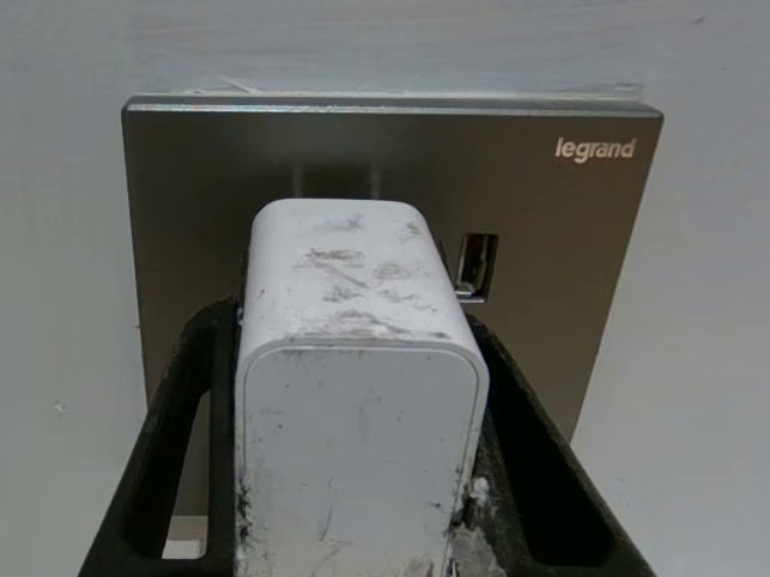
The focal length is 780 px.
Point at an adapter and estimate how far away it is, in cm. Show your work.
Location: (358, 424)
Endpoints: (235, 441), (477, 451)
Size in the image = sqrt((477 - 235)^2 + (451 - 441)^2) = 242 px
Actual size ≈ 3.0 cm
Depth = focal length * actual size / size in the image = 780 * 3.0 / 242 = 9.7 cm
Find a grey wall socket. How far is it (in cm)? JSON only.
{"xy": [580, 231], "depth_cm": 14.1}
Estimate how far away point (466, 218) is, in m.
0.139
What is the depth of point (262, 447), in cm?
9.6
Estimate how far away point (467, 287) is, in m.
0.146
